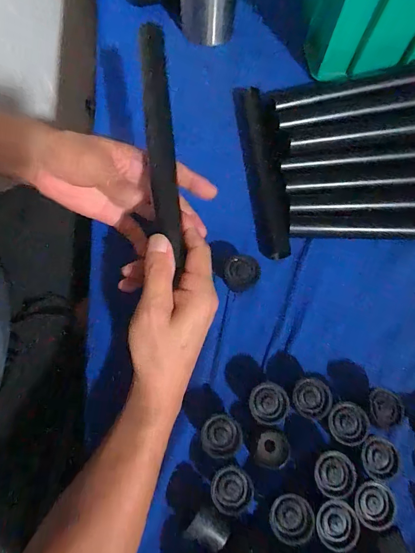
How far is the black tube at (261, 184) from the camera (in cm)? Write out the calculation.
Opposite edges: (248, 87), (279, 259)
True size ≈ 20.3 cm
Apparent size = √((279 - 248)² + (259 - 87)²) = 175 px
Focal length ≈ 340 px
Distance = focal length · true size / apparent size = 340 · 20.3 / 175 = 39.4 cm
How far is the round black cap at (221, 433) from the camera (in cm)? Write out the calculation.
Opposite edges: (221, 414), (221, 459)
True size ≈ 4.1 cm
Apparent size = 459 - 414 = 45 px
Distance = focal length · true size / apparent size = 340 · 4.1 / 45 = 31.0 cm
